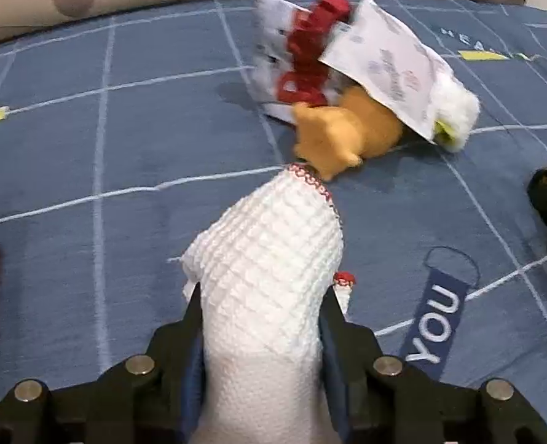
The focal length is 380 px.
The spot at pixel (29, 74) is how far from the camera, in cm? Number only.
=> 30.4
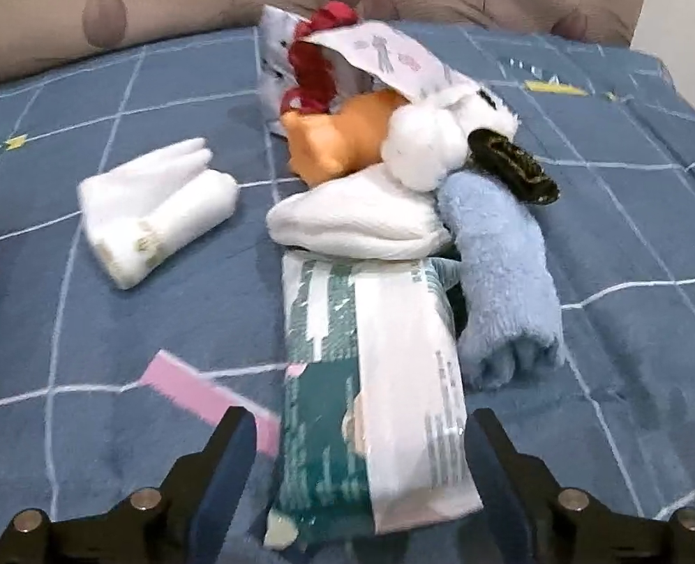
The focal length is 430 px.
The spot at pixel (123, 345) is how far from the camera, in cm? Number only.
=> 18.4
